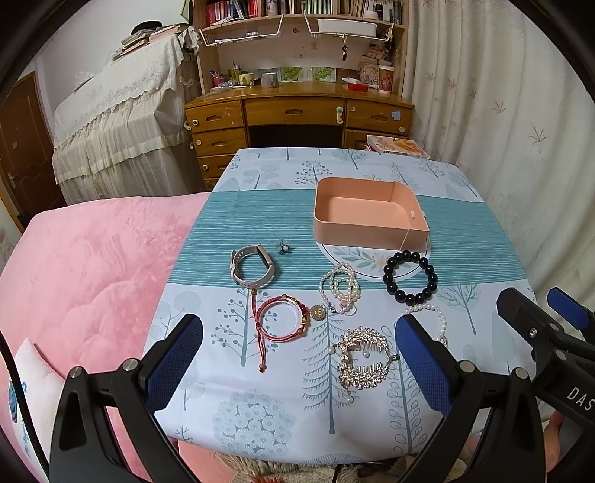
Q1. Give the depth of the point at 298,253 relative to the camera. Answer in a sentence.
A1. The distance from the camera to the point at 298,253 is 34.3 centimetres.

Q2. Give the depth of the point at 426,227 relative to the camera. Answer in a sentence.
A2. The distance from the camera to the point at 426,227 is 30.7 centimetres.

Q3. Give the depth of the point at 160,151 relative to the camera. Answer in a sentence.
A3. The distance from the camera to the point at 160,151 is 102.7 centimetres.

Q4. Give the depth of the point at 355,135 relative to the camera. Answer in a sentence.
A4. The distance from the camera to the point at 355,135 is 101.7 centimetres.

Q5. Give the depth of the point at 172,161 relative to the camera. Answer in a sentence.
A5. The distance from the camera to the point at 172,161 is 110.8 centimetres.

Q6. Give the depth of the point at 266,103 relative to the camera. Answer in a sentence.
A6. The distance from the camera to the point at 266,103 is 93.3 centimetres.

